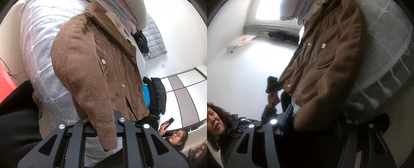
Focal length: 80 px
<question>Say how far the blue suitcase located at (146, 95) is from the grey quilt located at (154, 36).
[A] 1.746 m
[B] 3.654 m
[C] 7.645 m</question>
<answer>[A]</answer>
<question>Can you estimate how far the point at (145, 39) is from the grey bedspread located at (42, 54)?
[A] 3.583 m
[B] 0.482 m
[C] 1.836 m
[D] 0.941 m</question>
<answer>[C]</answer>
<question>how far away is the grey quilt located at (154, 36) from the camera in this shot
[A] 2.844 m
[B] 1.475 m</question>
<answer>[B]</answer>
